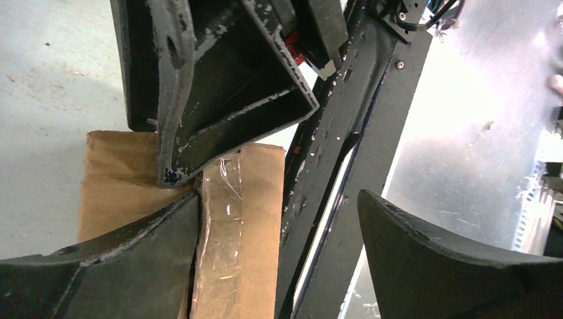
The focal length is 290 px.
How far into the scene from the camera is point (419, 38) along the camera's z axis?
0.371 m

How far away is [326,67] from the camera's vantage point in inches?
4.35

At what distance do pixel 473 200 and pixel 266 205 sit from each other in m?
0.428

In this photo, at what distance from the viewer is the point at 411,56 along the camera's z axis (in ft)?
1.198

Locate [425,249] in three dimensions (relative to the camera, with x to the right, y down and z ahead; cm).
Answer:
(3.8, 2.4, 7.7)

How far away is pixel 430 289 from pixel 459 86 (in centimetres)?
43.3

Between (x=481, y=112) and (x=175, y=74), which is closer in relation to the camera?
(x=175, y=74)

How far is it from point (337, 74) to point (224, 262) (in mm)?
247

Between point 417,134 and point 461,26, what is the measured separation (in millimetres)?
183

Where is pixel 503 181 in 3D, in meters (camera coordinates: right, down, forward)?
(0.380, 0.037, 0.487)

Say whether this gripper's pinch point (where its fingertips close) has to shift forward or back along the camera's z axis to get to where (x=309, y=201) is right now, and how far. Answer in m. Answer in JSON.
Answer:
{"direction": "forward", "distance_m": 0.160}

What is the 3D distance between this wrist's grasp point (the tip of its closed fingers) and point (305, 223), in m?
0.169

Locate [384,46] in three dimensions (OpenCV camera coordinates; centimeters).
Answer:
(12.3, -13.9, 34.6)

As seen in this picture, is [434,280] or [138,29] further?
[138,29]

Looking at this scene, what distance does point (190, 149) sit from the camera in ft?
0.382

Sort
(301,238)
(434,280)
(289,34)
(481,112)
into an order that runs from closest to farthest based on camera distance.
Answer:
(434,280) < (289,34) < (301,238) < (481,112)

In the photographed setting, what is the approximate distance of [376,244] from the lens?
11.6 cm

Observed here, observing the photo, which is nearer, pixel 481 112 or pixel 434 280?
pixel 434 280

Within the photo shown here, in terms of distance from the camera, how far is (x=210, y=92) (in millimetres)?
99

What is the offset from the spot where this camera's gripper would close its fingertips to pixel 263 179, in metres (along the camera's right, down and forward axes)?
(-0.008, -0.007, 0.005)

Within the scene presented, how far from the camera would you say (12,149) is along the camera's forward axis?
0.650ft

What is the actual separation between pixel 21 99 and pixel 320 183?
0.860 feet

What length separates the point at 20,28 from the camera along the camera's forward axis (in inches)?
7.78

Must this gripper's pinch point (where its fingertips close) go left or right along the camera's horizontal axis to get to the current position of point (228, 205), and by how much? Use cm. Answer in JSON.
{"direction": "left", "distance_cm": 2.5}

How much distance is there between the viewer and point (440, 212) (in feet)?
1.347

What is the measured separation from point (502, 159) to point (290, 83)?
53.4 centimetres

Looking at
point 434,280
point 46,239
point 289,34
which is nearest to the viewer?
point 434,280
